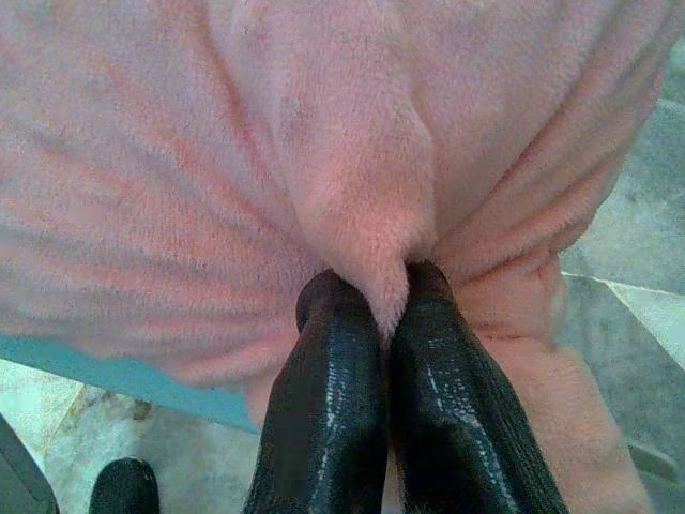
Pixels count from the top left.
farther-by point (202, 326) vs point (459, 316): 4.4 cm.
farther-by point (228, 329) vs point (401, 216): 4.1 cm.
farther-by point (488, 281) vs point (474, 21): 3.9 cm.
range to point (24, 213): 10.7 cm.
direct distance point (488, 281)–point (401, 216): 5.2 cm.
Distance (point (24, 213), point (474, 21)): 11.1 cm.
